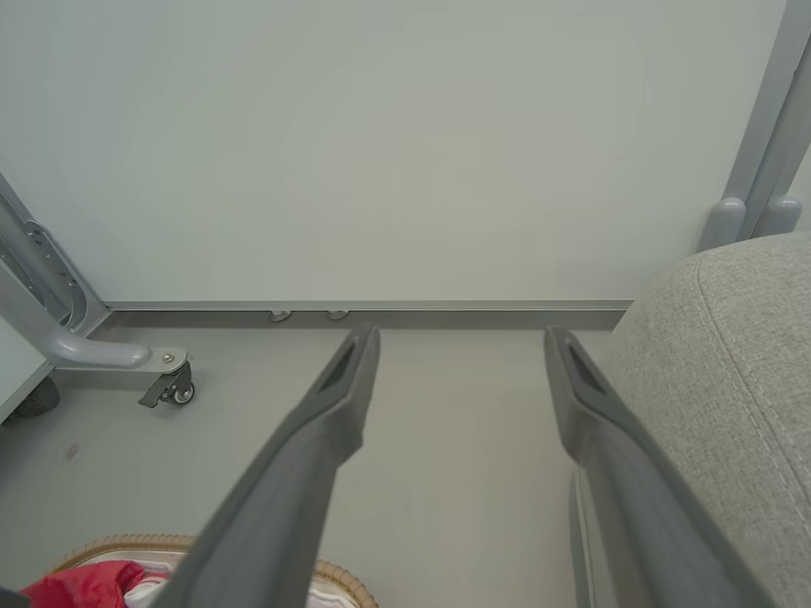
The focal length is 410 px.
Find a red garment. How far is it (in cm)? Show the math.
Location: (92, 585)
Edge pixels: (31, 584), (135, 584)
Apparent span = 135 − 31 = 104 px
True span ≈ 7.6 cm
Distance = focal length × true span / apparent span = 410 × 7.6 / 104 = 30.0 cm
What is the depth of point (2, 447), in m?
0.57
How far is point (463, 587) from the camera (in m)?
0.40
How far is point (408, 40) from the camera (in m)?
0.40
